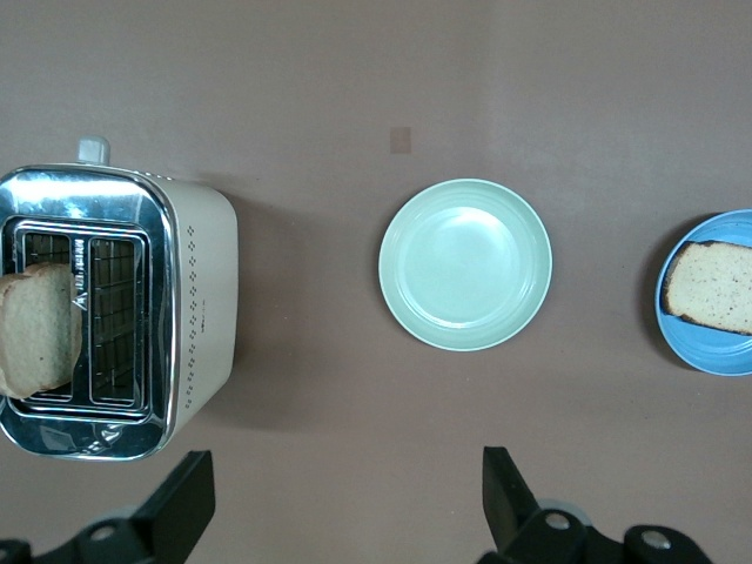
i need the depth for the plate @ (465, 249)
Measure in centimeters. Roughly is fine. ~54 centimeters
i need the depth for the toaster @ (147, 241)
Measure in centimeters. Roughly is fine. ~36 centimeters
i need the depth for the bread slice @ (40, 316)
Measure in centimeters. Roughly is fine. ~36 centimeters
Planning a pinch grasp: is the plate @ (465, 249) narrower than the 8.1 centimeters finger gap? no
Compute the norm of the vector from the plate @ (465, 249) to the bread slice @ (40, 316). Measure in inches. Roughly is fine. ~16 inches
